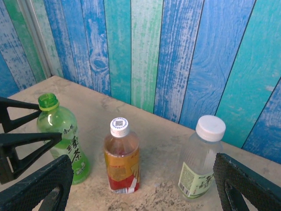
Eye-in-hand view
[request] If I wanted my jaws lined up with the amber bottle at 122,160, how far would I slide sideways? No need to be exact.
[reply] 0.03 metres to the left
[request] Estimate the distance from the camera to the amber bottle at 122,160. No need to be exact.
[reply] 0.29 metres
